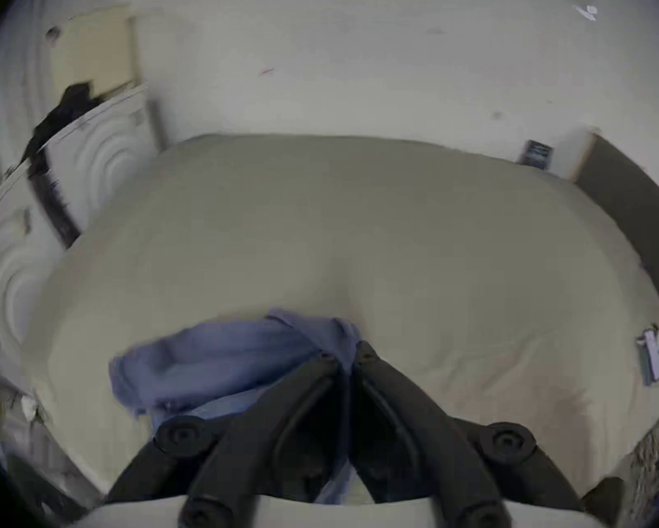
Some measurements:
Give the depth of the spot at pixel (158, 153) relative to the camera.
0.889 meters
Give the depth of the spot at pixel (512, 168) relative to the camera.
0.723 meters
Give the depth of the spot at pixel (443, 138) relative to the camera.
0.810 meters
